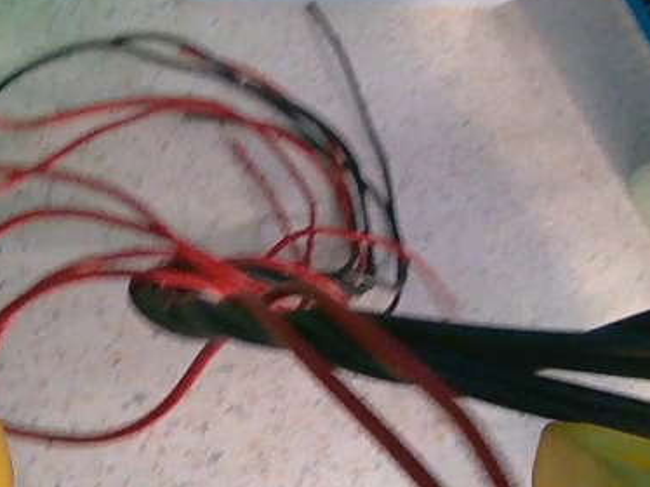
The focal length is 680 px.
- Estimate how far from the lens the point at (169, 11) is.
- Roughly 13.1 in.
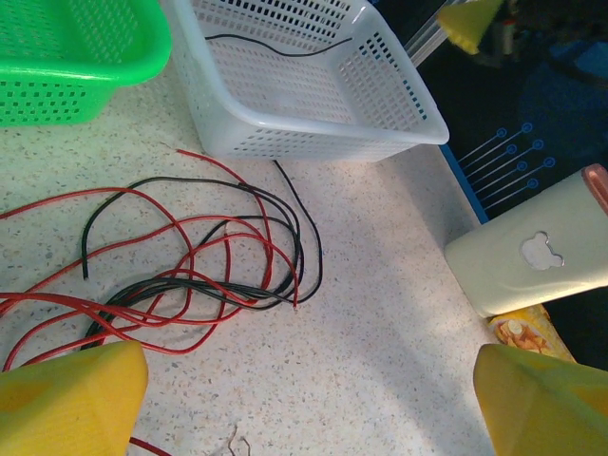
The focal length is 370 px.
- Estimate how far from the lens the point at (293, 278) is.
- Roughly 14.6 in.
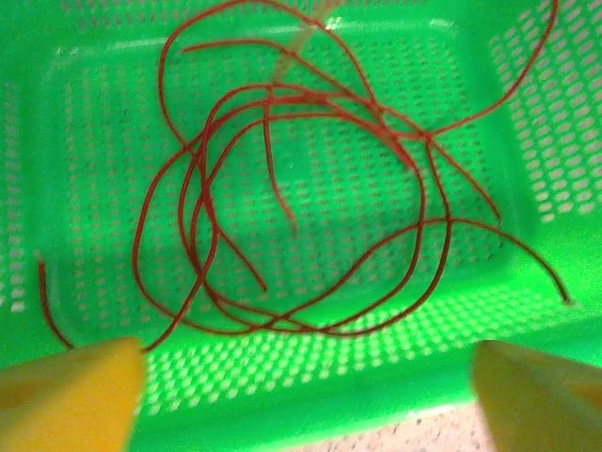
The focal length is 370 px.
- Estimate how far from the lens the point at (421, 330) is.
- Roughly 6.9 in.
